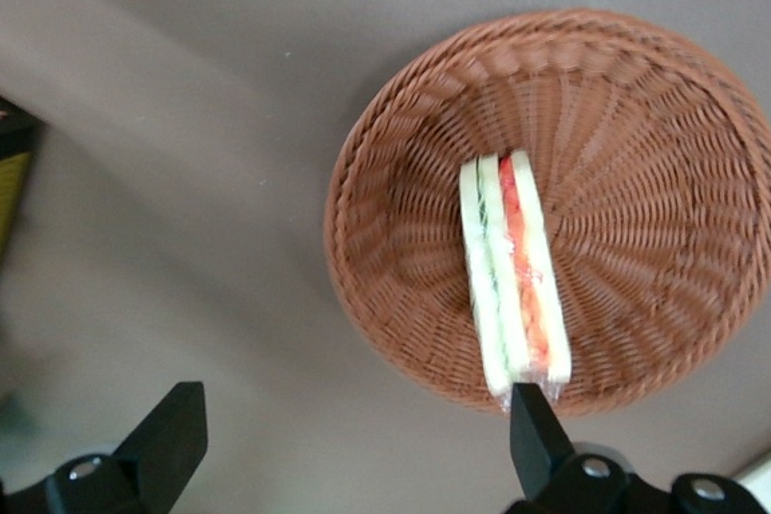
Q1. If something struck the plastic-wrapped sandwich at 511,277 on its left as seen in the photo, would the plastic-wrapped sandwich at 511,277 move toward the middle or the edge of the frame?
A1. the edge

Q2. When laying out callouts, which side of the plastic-wrapped sandwich at 511,277, left or right, is nearer the gripper?
A2. left

Q3. Is the basket at 648,142 closer to the image's right edge than to its left edge?
A3. yes

